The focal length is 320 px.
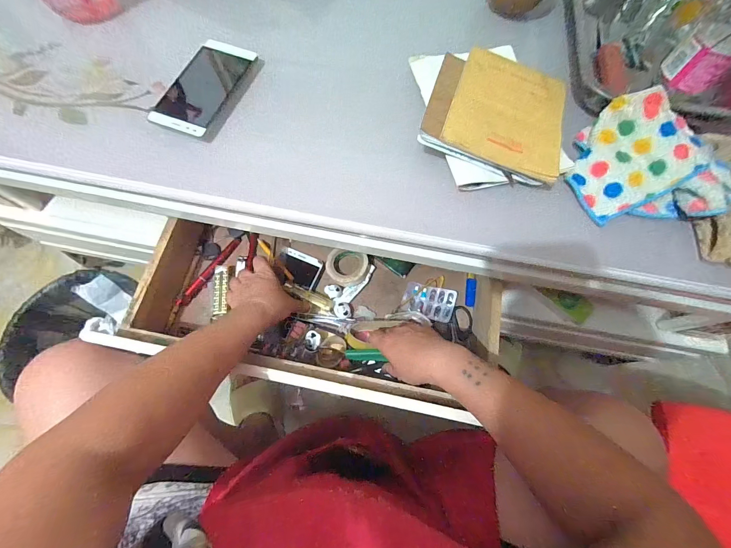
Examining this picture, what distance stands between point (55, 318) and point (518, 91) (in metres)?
0.84

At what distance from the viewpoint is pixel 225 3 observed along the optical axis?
0.48m

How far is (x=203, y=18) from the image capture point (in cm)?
48.1

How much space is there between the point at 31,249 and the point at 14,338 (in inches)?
16.27

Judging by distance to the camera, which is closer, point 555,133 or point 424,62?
point 555,133

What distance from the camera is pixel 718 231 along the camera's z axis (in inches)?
12.72

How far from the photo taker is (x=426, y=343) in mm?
373

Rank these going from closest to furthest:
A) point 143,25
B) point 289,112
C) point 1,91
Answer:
point 1,91 < point 143,25 < point 289,112

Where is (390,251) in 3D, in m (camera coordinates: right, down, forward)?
(0.034, -0.030, 0.432)

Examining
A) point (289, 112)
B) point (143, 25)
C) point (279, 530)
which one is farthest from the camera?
point (289, 112)

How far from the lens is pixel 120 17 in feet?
1.44

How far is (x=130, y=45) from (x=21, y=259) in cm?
72.0

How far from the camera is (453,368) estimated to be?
13.18 inches

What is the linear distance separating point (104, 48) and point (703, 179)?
0.74 meters

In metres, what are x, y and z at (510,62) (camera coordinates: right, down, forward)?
(0.181, -0.264, 0.394)

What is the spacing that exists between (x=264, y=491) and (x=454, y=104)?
1.618 ft

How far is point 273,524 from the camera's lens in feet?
1.08

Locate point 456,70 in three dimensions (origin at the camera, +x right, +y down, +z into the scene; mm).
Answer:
(109, -244, 377)

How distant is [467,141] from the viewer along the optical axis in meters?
0.33

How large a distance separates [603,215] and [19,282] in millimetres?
1241

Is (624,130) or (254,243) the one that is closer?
(624,130)

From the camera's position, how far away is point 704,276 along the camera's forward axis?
0.33 meters

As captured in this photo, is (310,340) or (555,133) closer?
(555,133)
